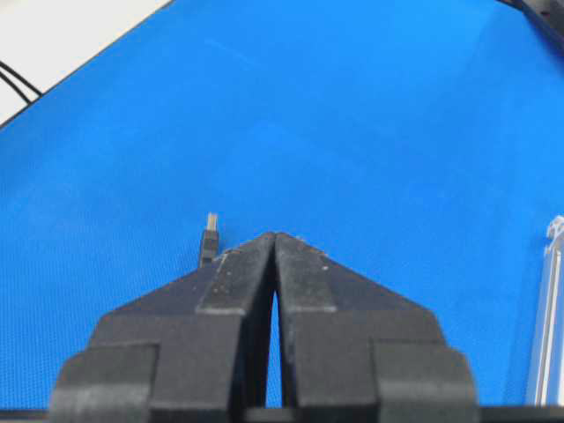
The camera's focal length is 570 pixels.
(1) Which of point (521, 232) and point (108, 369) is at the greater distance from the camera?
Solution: Farther: point (521, 232)
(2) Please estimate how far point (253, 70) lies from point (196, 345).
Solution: approx 329 mm
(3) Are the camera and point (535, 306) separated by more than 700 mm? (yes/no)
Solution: no
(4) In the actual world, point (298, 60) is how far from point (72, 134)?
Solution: Estimated: 172 mm.
